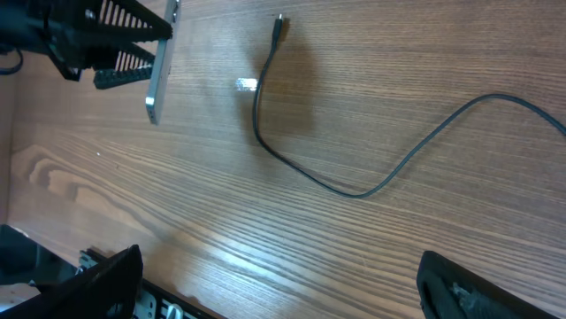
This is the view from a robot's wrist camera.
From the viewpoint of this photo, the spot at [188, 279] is forty-six centimetres away.
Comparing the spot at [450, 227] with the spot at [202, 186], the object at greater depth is the spot at [202, 186].
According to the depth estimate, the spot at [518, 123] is twenty-seven centimetres from the camera.
